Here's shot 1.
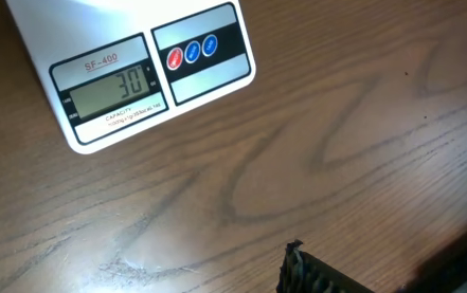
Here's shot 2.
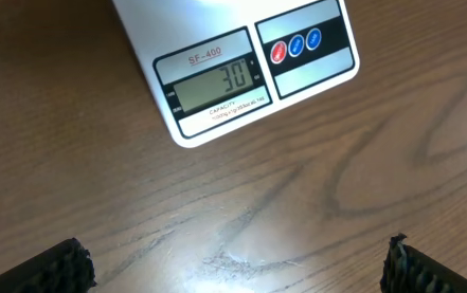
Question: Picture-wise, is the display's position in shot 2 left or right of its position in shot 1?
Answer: Right.

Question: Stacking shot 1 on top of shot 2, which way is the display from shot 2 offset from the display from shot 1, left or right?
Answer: Right.

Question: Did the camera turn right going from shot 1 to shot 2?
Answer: No.

